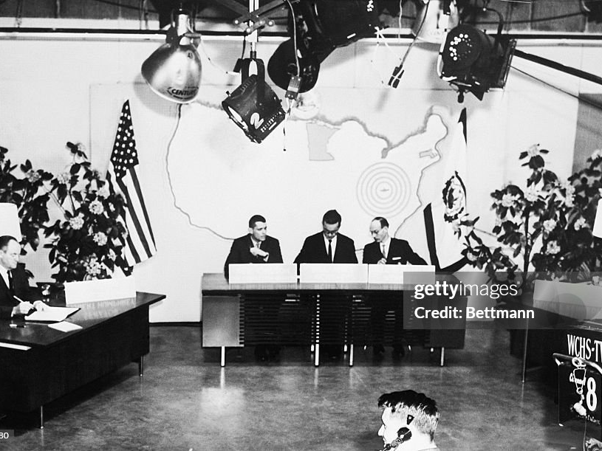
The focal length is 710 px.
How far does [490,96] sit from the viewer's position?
8331 mm

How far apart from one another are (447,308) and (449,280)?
0.95ft

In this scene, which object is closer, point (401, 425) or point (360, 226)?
point (401, 425)

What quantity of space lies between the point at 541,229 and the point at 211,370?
3.47 m

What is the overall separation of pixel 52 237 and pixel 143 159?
1391 millimetres

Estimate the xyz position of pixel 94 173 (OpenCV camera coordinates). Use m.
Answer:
(-2.22, -0.56, 7.76)

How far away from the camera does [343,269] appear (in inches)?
276

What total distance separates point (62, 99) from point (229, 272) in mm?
2988

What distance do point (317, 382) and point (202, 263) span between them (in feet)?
8.43

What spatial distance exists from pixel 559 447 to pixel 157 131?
5453 mm

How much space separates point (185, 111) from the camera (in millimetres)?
8239

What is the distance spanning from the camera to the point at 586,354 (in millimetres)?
2754

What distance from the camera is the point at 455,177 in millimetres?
8379

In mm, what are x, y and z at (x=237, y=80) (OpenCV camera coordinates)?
(-726, -1659, 8200)

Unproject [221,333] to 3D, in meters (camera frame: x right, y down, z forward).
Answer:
(-0.76, 1.03, 6.83)

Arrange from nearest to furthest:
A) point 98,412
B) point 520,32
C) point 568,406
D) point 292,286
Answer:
point 568,406 < point 98,412 < point 292,286 < point 520,32

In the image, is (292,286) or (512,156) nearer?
(292,286)

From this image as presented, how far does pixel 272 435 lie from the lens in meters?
5.19

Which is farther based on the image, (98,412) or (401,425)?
(98,412)

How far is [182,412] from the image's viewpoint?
18.5 ft

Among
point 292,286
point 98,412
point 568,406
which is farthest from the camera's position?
point 292,286

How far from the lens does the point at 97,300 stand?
630cm

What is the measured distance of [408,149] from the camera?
8362mm
